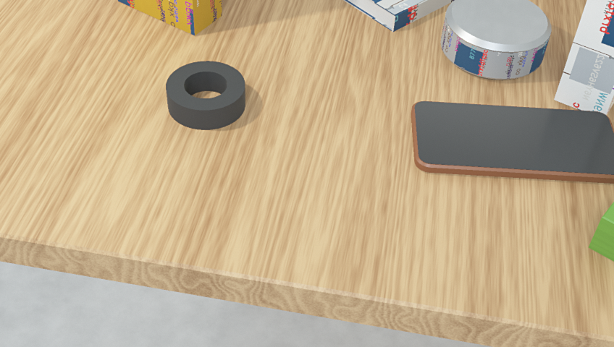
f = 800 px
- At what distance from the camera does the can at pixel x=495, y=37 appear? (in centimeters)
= 62.6
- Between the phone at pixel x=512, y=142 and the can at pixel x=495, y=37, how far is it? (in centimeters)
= 9.5
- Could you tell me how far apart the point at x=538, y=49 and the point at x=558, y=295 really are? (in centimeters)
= 22.1
